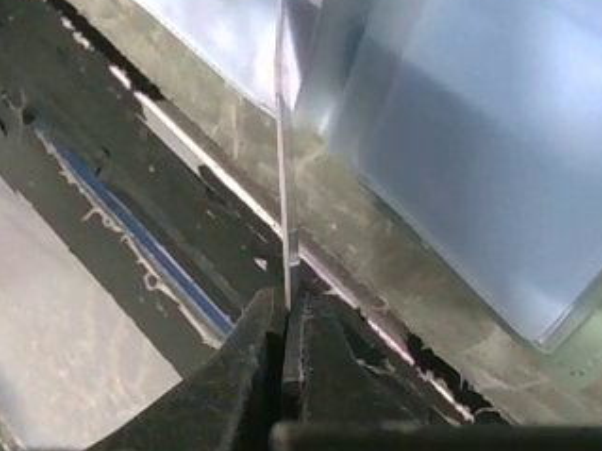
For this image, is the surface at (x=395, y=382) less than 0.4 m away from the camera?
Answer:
Yes.
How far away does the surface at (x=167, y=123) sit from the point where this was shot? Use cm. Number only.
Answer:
25.0
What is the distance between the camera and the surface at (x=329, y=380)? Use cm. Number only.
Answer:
9.7
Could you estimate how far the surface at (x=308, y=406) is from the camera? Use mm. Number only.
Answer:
89
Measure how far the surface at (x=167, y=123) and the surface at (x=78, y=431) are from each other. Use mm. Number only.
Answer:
314
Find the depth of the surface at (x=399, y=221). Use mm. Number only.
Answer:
188
